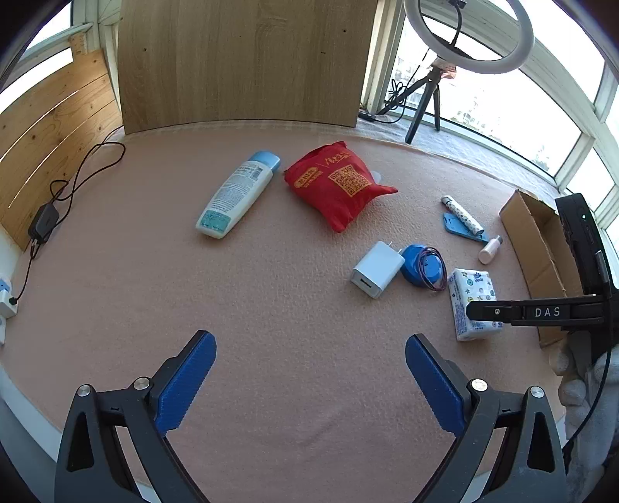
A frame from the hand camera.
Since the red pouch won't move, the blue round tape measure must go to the left in the image to meet it.
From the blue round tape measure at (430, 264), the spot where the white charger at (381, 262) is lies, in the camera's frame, 6 cm left, 0 cm up and 2 cm back.
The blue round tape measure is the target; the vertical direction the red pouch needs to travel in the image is down.
